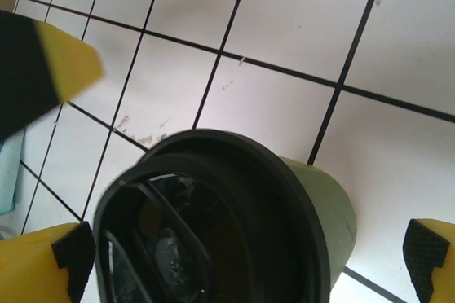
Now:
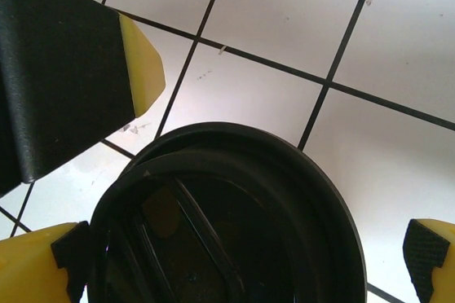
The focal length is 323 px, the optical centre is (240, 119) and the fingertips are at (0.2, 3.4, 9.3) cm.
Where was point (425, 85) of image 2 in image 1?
[437, 82]
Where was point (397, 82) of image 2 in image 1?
[408, 80]
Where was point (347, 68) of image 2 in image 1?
[358, 69]
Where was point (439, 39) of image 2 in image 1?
[453, 32]
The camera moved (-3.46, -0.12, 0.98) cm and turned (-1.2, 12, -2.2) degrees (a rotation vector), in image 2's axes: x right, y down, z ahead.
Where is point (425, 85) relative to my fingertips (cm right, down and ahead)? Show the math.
In image 1: (437, 82)
Lens distortion: small
With the camera's turn undone = (437, 82) rotated by (1.2, -12, 2.2) degrees = (355, 85)
Parallax in x = 355 − 425 = -70 px
Pixels from centre = 355 − 240 = 115 px
Depth = (focal length × move right − pixels from centre × move ahead) ÷ parallax = (323 × (-3.46) − 115 × 0.98) ÷ (-70) = (-1117.58 − 112.7) ÷ (-70) = -1230.28 ÷ (-70) = 17.6 cm
Right of the camera = (x − centre x) × depth ÷ focal length = (425 − 240) × 17.6 ÷ 323 = 10.1 cm
Down from the camera = (y − centre y) × depth ÷ focal length = (85 − 119) × 17.6 ÷ 323 = -1.9 cm
From the fingertips = (right, down, depth) − fingertips = (10.1, -1.9, 17.6) − (0.2, 3.4, 9.3) = (9.9, -5.3, 8.3) cm
Between the fingers? no
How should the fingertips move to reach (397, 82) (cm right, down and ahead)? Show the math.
In image 1: (408, 80)
Lens distortion: small
With the camera's turn undone = (408, 80) rotated by (1.2, -12, 2.2) degrees = (331, 81)
Parallax in x = 331 − 397 = -66 px
Pixels from centre = 331 − 240 = 91 px
Depth = (focal length × move right − pixels from centre × move ahead) ÷ parallax = (323 × (-3.46) − 91 × 0.98) ÷ (-66) = (-1117.58 − 89.18) ÷ (-66) = -1206.76 ÷ (-66) = 18.3 cm
Right of the camera = (x − centre x) × depth ÷ focal length = (397 − 240) × 18.3 ÷ 323 = 8.9 cm
Down from the camera = (y − centre y) × depth ÷ focal length = (82 − 119) × 18.3 ÷ 323 = -2.1 cm
From the fingertips = (right, down, depth) − fingertips = (8.9, -2.1, 18.3) − (0.2, 3.4, 9.3) = (8.7, -5.5, 9.0) cm
Between the fingers? no
